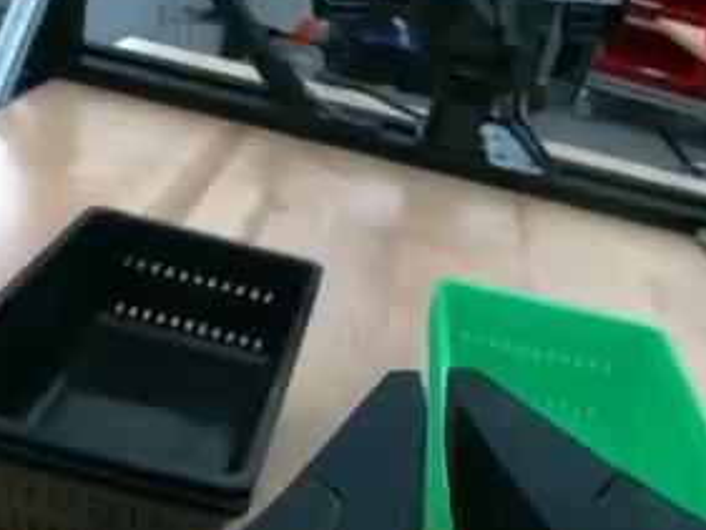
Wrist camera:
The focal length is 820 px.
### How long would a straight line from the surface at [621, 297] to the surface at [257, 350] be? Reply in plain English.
The real-world distance between the surface at [621, 297] and the surface at [257, 350] is approximately 294 mm.

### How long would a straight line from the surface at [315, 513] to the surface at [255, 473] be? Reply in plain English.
The real-world distance between the surface at [315, 513] and the surface at [255, 473] is approximately 185 mm.

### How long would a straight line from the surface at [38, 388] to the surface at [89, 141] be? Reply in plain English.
The real-world distance between the surface at [38, 388] and the surface at [89, 141] is approximately 305 mm.

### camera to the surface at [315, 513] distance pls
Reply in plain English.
The camera is separated from the surface at [315, 513] by 67 mm.

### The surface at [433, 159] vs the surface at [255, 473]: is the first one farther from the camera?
yes

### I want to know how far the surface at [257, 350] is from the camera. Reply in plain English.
The surface at [257, 350] sits 382 mm from the camera.

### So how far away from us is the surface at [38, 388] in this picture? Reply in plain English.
The photo places the surface at [38, 388] at a depth of 341 mm.

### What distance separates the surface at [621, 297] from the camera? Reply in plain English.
The surface at [621, 297] lies at roughly 565 mm from the camera.

